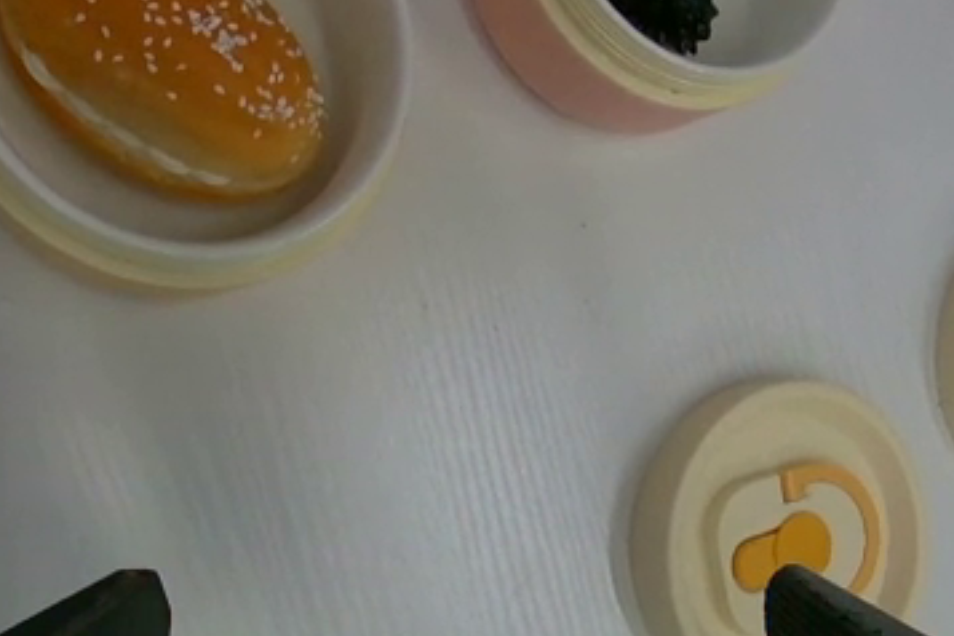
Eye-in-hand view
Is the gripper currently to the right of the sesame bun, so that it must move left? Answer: Yes.
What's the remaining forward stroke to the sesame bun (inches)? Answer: Looking down the gripper's axis, the fingertips are behind the sesame bun by 5.4 in.
